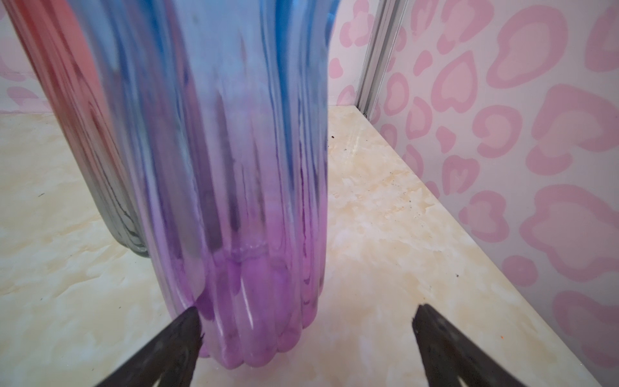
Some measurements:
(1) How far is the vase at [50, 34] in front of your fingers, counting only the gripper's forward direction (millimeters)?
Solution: Estimated 50 millimeters.
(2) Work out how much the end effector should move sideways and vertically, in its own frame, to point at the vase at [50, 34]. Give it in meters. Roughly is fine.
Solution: Move the gripper 0.11 meters left and 0.10 meters up.
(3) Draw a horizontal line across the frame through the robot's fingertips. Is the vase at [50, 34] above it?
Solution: Yes.
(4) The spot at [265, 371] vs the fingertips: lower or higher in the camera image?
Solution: The spot at [265, 371] is lower in the camera image.
